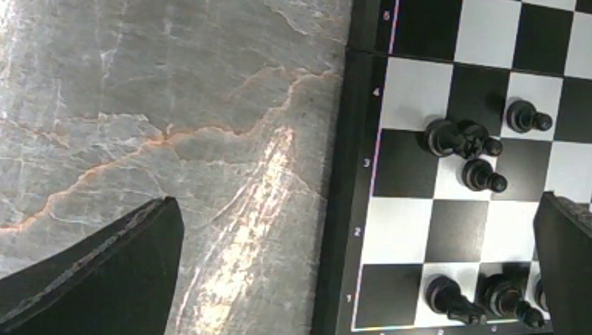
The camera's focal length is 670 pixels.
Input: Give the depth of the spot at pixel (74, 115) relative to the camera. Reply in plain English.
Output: From the lens, the spot at pixel (74, 115) is about 27.3 centimeters away.
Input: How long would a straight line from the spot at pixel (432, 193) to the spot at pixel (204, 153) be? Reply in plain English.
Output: The real-world distance between the spot at pixel (432, 193) and the spot at pixel (204, 153) is approximately 10.6 centimeters.
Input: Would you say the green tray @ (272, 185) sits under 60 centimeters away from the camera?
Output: I can't spot any green tray.
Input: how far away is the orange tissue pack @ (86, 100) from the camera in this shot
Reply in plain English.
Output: I can't tell, because I don't see any orange tissue pack.
